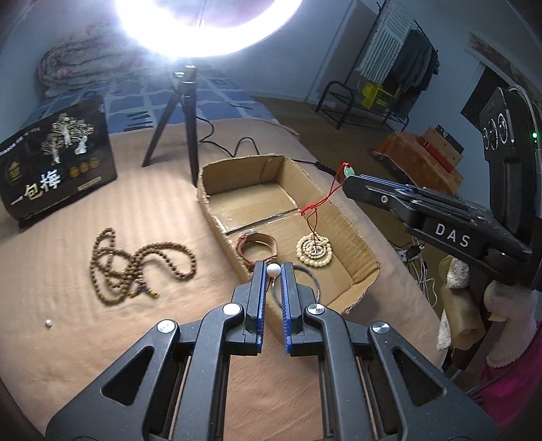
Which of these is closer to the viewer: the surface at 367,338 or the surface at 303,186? the surface at 367,338
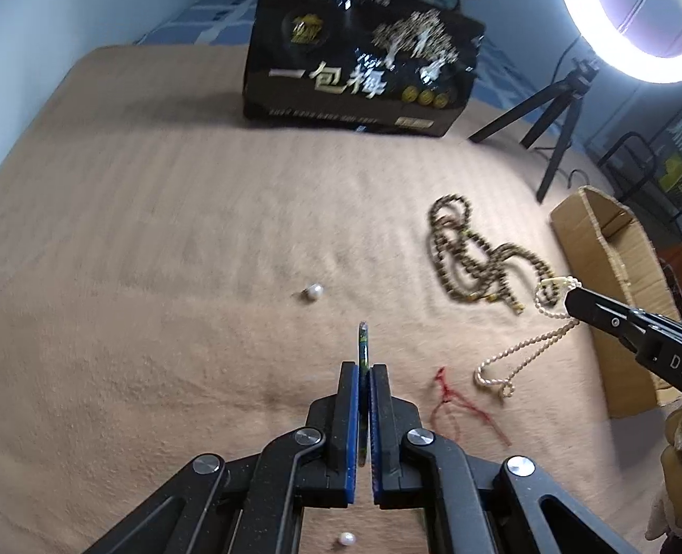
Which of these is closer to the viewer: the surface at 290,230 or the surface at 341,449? the surface at 341,449
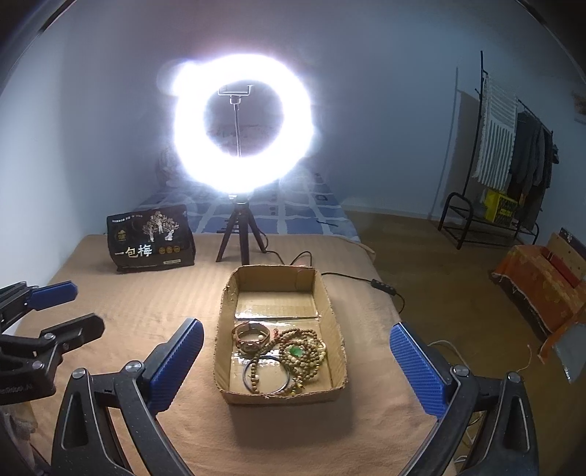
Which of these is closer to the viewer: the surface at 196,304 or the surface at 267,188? the surface at 196,304
